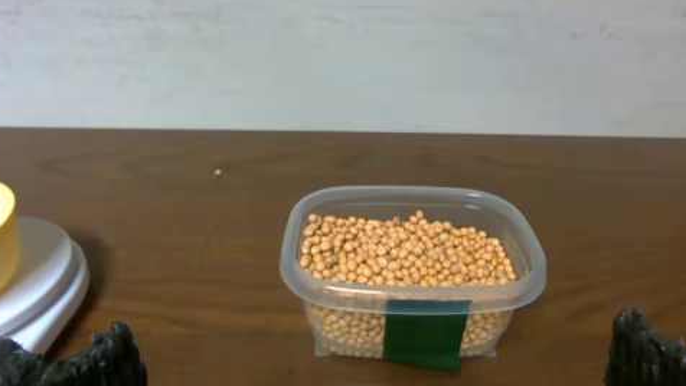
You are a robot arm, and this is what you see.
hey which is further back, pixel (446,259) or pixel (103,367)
Pixel (446,259).
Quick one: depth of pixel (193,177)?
51.1 centimetres.
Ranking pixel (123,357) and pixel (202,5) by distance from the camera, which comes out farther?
Pixel (202,5).
